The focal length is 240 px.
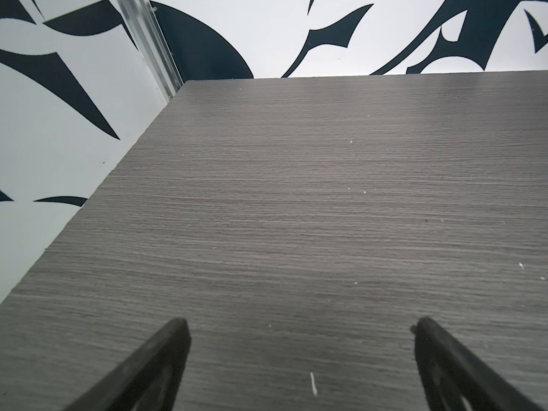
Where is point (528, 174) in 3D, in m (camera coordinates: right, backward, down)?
(0.237, -0.195, -0.027)

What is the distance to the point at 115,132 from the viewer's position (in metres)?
0.380

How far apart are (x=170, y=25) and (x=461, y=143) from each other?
1.514 ft

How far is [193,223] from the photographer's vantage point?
22.6 cm

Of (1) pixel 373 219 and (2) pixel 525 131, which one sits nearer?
(1) pixel 373 219

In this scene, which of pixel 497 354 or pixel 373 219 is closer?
pixel 497 354

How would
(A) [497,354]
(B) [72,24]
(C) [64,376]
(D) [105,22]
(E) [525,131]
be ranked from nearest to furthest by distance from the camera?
(A) [497,354] < (C) [64,376] < (E) [525,131] < (B) [72,24] < (D) [105,22]

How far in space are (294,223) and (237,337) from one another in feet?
0.297

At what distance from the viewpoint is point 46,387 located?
16.5 cm

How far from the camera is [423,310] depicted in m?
0.147

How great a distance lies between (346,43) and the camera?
0.363 m

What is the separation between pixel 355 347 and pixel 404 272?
6.1 cm

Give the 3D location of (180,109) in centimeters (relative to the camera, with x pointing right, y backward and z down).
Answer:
(-13.8, -36.8, -13.6)

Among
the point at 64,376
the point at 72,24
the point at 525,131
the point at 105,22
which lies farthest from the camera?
the point at 105,22

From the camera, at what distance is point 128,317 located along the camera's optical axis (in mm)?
183

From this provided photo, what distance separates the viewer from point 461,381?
0.067 metres

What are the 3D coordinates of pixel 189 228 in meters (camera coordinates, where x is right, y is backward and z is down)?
(-0.074, -0.223, 0.018)

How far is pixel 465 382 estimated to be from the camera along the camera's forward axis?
0.212ft

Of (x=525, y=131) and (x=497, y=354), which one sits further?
(x=525, y=131)

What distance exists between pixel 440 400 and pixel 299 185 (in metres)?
0.178

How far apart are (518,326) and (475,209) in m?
0.087

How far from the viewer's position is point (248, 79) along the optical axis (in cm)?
39.9

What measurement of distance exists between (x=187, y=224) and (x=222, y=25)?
329mm
